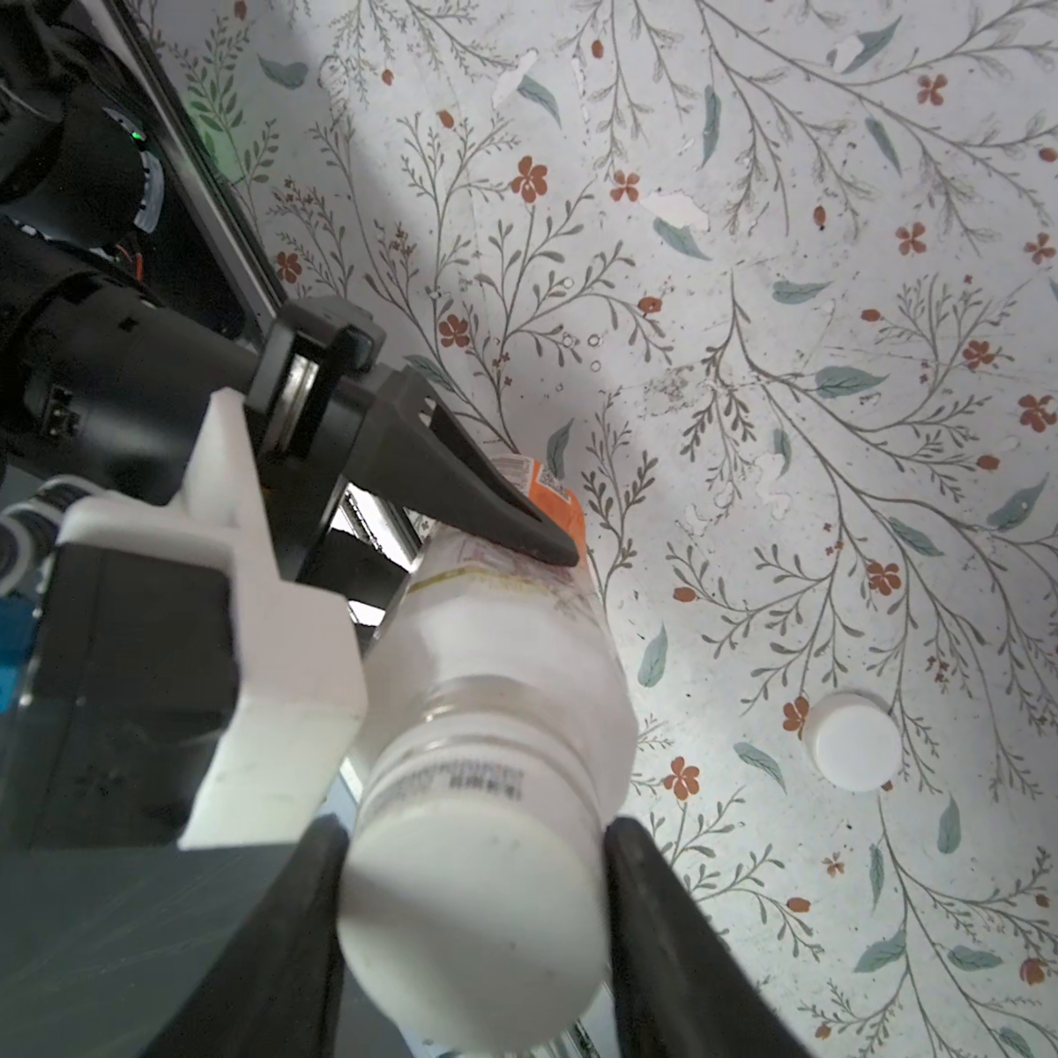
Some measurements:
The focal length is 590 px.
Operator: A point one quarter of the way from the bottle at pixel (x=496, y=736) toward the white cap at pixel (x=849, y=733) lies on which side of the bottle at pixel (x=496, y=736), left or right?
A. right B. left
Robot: A.
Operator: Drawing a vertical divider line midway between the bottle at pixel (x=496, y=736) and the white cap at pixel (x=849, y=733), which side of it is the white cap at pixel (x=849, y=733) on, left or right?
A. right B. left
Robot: A.
